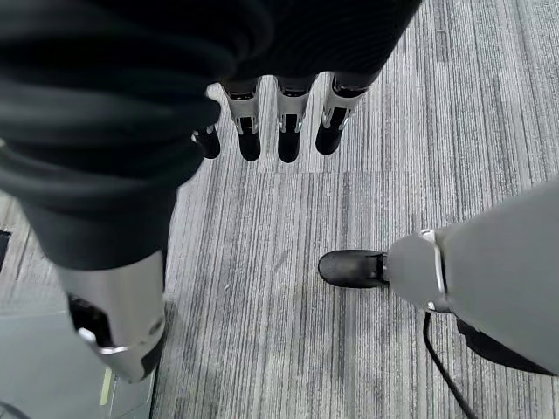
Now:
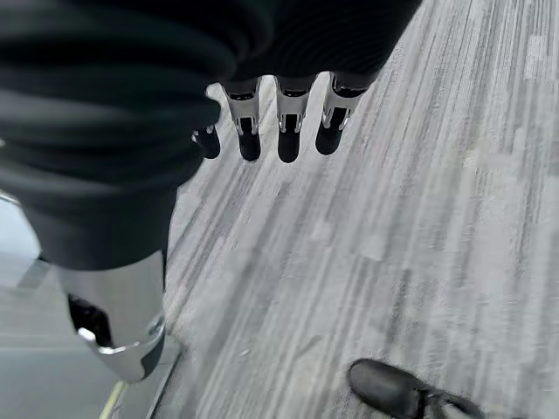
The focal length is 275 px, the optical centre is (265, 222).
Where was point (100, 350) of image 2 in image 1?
on the gripper
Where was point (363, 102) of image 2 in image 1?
hidden
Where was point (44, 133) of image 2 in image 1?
on the gripper
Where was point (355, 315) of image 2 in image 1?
[312, 222]
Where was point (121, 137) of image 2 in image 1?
on the gripper
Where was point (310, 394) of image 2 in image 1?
[291, 297]
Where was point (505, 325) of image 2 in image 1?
[427, 190]
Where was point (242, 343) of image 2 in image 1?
[222, 279]
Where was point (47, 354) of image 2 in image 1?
[33, 320]
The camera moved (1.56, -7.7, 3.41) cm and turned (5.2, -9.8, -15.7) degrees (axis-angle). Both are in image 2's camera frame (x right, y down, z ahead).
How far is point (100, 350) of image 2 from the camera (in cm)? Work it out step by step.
Match in image 1: it moves with the camera, so can't triangulate
Depth by eye ≈ 8.0 cm
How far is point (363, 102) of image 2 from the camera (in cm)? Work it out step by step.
Match in image 1: hidden, so can't triangulate
Depth by eye ≈ 64.2 cm
